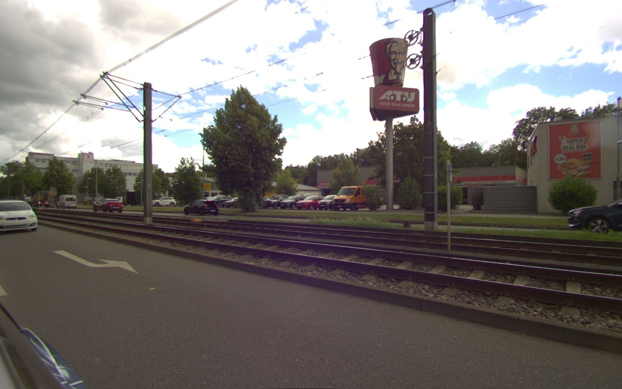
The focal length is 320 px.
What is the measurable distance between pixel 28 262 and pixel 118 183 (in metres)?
70.2

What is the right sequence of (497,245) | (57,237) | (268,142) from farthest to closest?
(268,142) → (57,237) → (497,245)

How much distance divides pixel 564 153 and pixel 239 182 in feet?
87.0

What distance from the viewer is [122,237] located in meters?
12.0

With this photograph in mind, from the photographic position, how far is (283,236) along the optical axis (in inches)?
459

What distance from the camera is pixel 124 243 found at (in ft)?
33.7

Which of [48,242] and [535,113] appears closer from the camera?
[48,242]

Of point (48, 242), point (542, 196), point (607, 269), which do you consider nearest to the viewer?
point (607, 269)

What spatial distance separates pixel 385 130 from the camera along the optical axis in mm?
32852

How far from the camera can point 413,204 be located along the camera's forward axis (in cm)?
2760

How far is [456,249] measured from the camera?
795cm

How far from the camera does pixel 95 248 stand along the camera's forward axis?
984 cm

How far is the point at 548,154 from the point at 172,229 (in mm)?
26530

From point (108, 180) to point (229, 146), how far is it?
180 ft

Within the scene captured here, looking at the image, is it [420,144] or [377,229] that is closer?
[377,229]

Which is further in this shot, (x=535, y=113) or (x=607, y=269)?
(x=535, y=113)

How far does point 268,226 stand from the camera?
14701mm

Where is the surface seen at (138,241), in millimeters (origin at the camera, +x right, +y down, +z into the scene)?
(-5109, 1444, 9868)

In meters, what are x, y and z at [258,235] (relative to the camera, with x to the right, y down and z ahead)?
(-1.66, 1.42, 11.13)

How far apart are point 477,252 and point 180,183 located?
47.8 metres

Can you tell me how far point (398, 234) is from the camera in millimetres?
10622

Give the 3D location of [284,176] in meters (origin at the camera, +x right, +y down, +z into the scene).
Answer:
(-3.81, -2.92, 56.15)

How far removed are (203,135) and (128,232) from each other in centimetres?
1703
